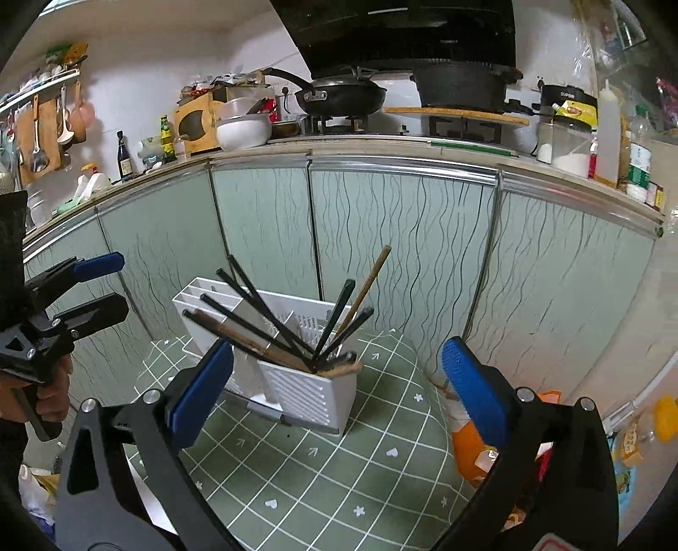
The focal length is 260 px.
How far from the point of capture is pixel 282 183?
691 millimetres

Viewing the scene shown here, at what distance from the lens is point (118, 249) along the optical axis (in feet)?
1.950

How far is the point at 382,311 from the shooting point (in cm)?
72.5

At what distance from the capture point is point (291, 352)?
28.2 centimetres

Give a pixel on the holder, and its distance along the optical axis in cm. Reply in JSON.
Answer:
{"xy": [305, 390], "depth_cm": 25.1}

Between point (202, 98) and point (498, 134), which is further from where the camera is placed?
point (202, 98)

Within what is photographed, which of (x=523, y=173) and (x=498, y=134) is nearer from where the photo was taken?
(x=523, y=173)

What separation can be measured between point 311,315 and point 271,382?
9.2cm

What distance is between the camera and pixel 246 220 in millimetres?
845

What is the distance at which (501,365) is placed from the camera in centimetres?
57.0

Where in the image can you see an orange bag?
[470,449]

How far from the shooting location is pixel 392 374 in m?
0.404

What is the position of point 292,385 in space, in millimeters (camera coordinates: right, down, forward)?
(-46, 120, 253)

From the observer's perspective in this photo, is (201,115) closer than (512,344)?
No

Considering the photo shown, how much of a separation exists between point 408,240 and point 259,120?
0.587 meters

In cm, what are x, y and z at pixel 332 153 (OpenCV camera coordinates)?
(-0.8, -27.9, 57.7)

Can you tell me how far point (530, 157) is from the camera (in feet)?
1.587

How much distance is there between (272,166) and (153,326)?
2.266ft

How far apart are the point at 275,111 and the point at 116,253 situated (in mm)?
1257
